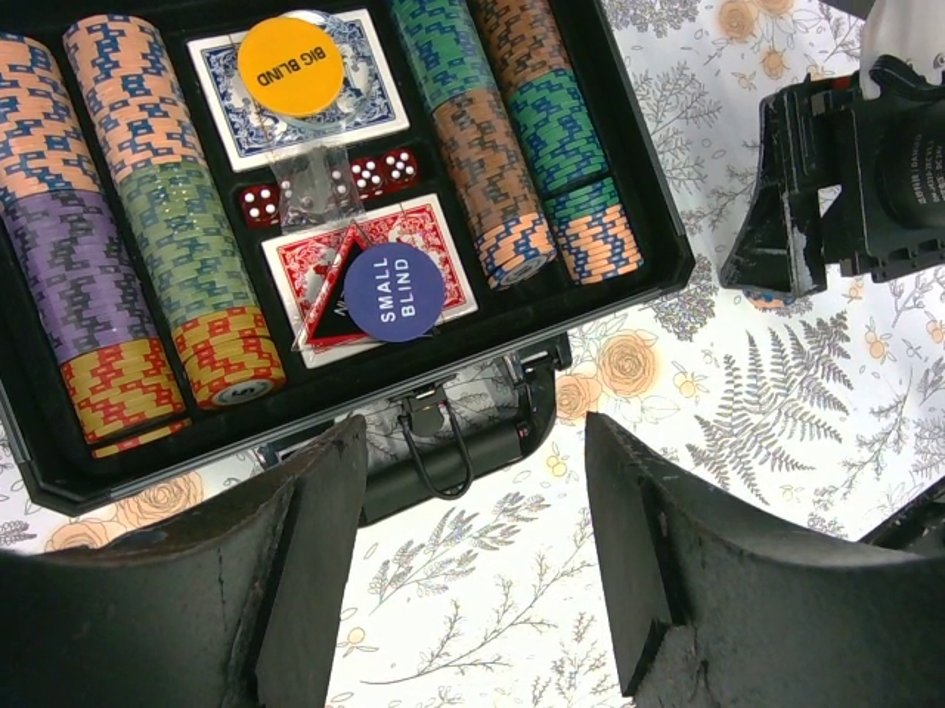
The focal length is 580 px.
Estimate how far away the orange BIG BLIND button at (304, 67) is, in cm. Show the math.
Actual span ≈ 4.8 cm
Endpoints: (238, 67), (343, 67)
Span in the image = 343 - 238 = 105 px
Distance from the camera = focal length × actual span / span in the image = 580 × 4.8 / 105 = 26.5 cm
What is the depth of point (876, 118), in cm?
26.0
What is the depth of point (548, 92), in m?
0.297
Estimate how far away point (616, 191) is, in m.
0.310
